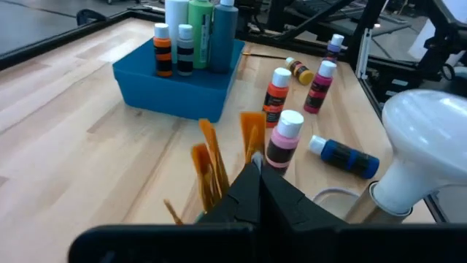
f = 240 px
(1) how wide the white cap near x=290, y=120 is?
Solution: 24 millimetres
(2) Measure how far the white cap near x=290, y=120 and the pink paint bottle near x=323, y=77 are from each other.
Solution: 211 millimetres
